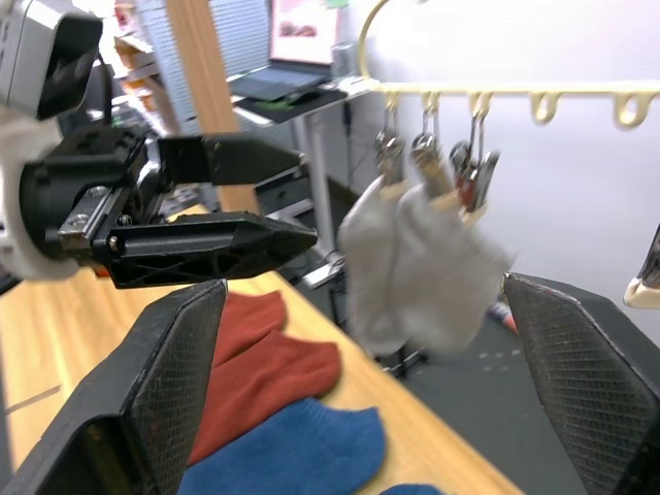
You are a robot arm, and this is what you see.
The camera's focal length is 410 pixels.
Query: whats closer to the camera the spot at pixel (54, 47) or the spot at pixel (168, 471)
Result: the spot at pixel (168, 471)
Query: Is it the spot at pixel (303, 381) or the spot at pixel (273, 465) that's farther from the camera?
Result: the spot at pixel (303, 381)
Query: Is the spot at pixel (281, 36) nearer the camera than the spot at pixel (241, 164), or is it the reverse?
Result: the spot at pixel (241, 164)
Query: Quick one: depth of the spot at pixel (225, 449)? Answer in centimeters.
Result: about 30.5 cm
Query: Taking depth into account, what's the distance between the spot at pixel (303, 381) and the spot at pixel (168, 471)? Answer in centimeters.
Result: about 27.6 cm
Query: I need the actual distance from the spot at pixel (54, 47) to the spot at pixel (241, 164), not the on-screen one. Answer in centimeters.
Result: about 9.7 cm
